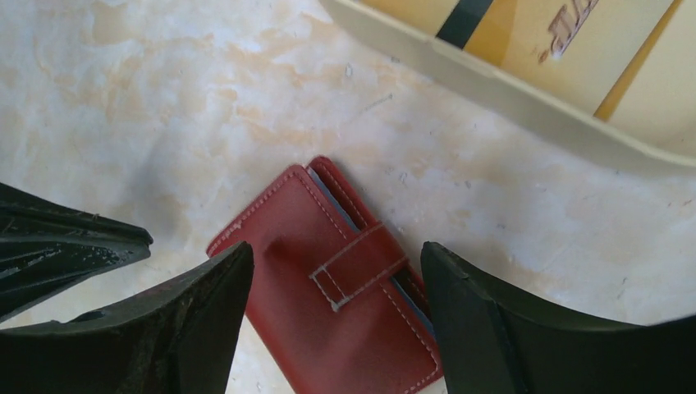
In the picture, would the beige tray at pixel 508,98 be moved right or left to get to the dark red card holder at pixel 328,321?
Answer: left
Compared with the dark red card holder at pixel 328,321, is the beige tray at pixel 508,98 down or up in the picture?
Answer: up
